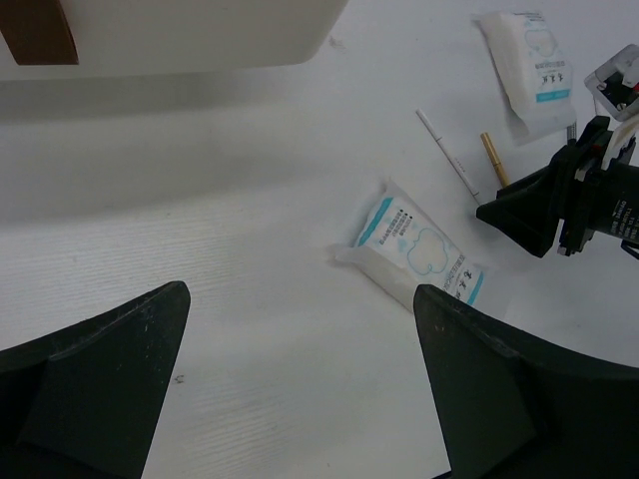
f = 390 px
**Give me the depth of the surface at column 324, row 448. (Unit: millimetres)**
324mm

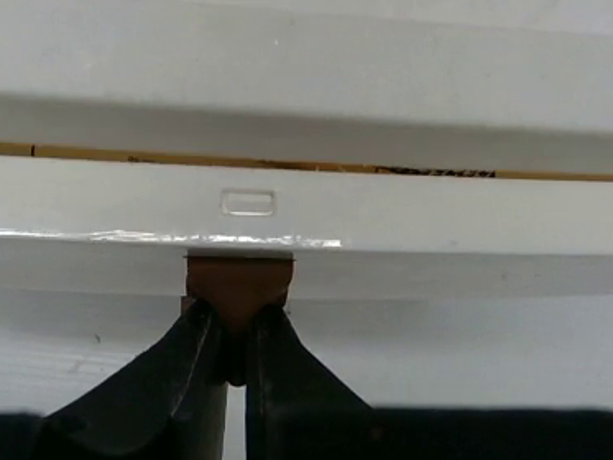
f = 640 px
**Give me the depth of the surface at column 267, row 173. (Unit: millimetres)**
103mm

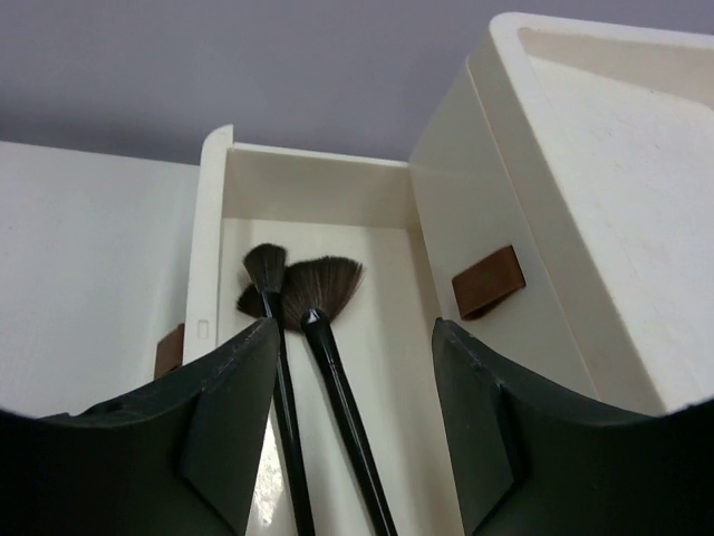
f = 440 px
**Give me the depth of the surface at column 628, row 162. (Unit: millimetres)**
205mm

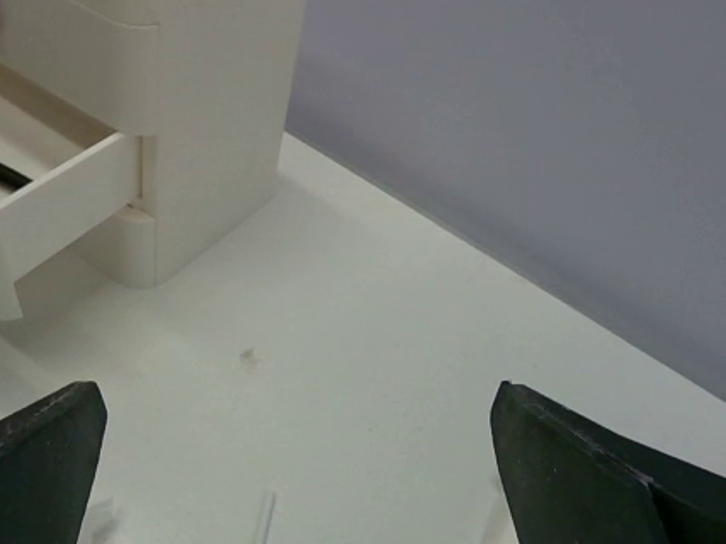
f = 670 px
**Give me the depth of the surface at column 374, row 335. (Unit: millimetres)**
559mm

